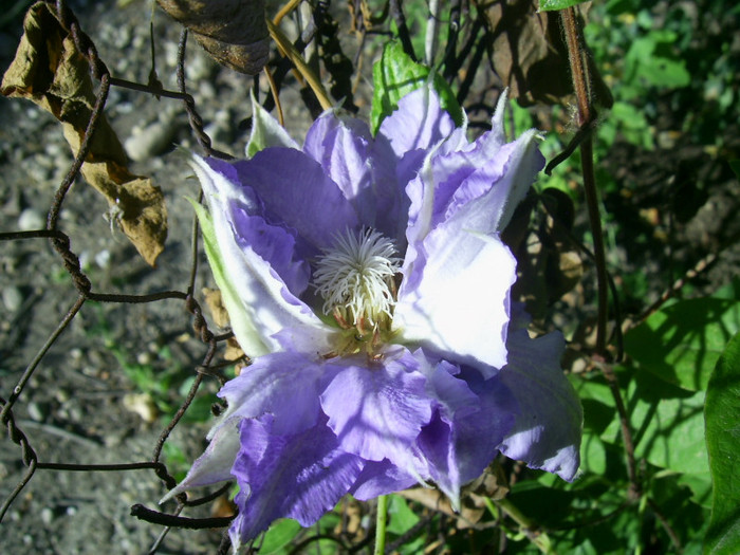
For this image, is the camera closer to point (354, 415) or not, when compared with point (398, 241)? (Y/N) Y
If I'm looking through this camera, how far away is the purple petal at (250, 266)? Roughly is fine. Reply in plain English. Roughly 0.25m from the viewpoint.
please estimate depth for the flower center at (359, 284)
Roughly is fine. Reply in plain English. I'd estimate 0.28m.
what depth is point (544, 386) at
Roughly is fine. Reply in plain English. Roughly 0.26m from the viewpoint.
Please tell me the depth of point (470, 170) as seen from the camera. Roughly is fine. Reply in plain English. Roughly 0.25m.
